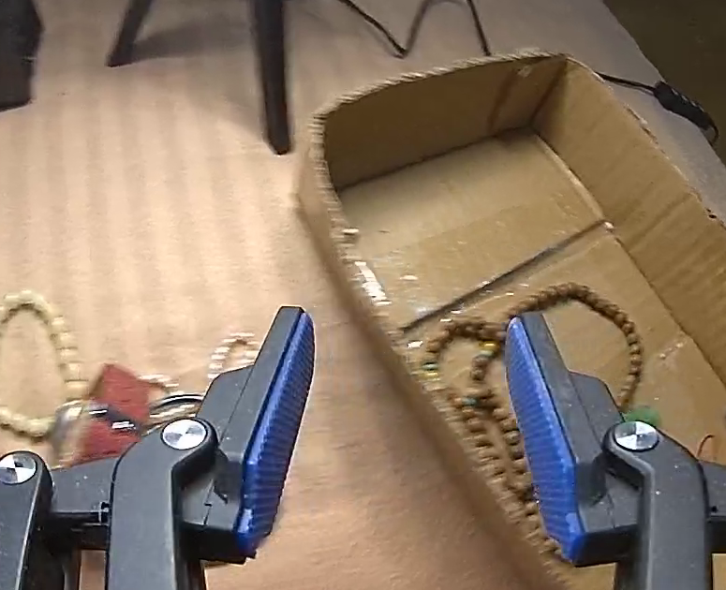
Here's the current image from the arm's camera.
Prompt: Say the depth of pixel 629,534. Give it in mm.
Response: 70 millimeters

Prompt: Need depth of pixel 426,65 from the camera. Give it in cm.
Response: 34.6 centimeters

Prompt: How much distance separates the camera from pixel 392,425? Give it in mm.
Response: 246 millimeters

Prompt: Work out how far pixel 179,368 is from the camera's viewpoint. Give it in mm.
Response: 239 millimeters

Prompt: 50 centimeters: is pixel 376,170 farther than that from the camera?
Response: No

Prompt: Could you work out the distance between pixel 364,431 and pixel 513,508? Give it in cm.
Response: 8.3 centimeters

